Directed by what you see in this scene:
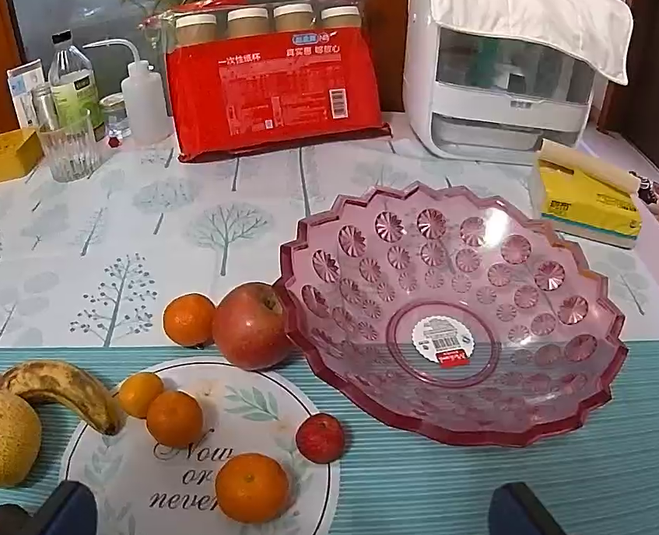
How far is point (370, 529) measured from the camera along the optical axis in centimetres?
27.0

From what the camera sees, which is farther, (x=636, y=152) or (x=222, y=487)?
(x=636, y=152)

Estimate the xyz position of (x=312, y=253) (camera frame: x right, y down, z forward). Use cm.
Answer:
(-1.4, -1.1, 38.6)

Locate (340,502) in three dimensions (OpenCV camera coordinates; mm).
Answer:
(9, 153, 283)

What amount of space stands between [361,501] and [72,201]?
1.708ft

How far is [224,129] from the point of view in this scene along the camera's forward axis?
0.597 m

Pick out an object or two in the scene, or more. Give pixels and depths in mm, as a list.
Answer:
- spotted banana [58, 389]: 312 mm
- yellow tissue pack [587, 197]: 500 mm
- red apple [250, 326]: 334 mm
- empty pink plastic fruit bowl [455, 318]: 412 mm
- speckled pear [1, 438]: 249 mm

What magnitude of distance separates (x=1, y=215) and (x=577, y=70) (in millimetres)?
814

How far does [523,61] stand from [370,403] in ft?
1.684

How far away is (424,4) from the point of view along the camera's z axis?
0.515m

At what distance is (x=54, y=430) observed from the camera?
0.311 meters

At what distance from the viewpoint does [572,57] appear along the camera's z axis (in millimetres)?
542

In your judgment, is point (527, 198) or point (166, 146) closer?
point (527, 198)

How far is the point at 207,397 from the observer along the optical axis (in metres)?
0.343

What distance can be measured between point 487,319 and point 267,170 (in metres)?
0.340

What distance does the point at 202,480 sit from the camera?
0.291 m

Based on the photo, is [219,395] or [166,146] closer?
[219,395]

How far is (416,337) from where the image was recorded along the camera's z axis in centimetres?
39.3
